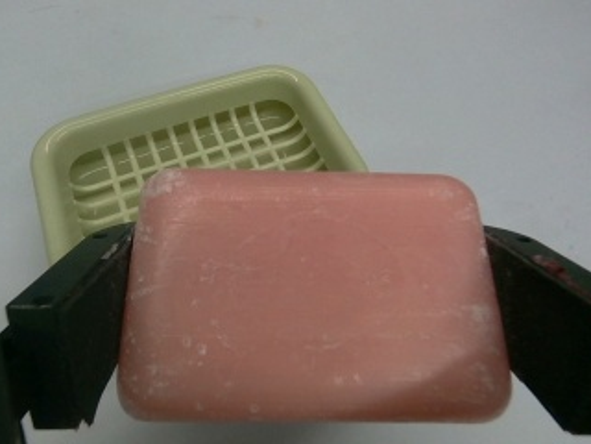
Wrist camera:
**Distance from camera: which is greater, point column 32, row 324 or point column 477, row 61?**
point column 477, row 61

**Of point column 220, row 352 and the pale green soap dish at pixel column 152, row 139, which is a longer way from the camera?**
the pale green soap dish at pixel column 152, row 139

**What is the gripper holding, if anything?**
A pink bar of soap

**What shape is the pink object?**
Rectangular with rounded corners

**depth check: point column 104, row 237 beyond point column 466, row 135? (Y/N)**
N

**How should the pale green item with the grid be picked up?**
Grip it gently by its raised rim, keeping it level.

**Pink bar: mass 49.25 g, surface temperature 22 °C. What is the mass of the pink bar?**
49.25 g

